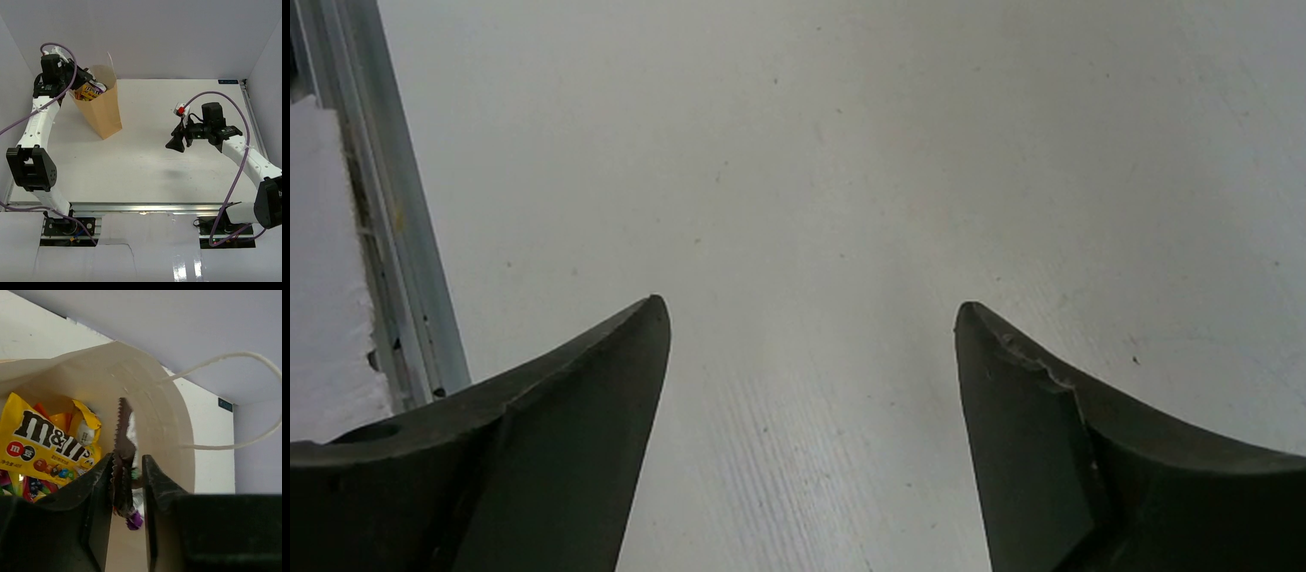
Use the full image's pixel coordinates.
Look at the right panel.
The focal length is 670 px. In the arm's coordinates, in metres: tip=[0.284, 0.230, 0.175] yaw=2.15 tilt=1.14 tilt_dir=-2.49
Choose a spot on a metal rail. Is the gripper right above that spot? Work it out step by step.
Metal rail: at (368, 182)
Where the gripper would land: (878, 366)
Offset right in the image ≈ -0.288 m
Offset up in the image ≈ 0.101 m
Image right, in the arm's axes = (cos(yaw), sin(yaw)) = (cos(2.15), sin(2.15)) = (-0.547, 0.837)
Image up, in the arm's axes = (-sin(yaw), cos(yaw)) = (-0.837, -0.547)
Move = offset right × image right + offset up × image up = -0.288 × (-0.547, 0.837) + 0.101 × (-0.837, -0.547) = (0.073, -0.296) m
New position = tip + move = (0.284, 0.230) + (0.073, -0.296) = (0.357, -0.066) m
Length of the move = √(0.073² + (-0.296)²) = 0.305 m
Lined up (within 0.02 m)? 0.305 ≥ 0.02, so no
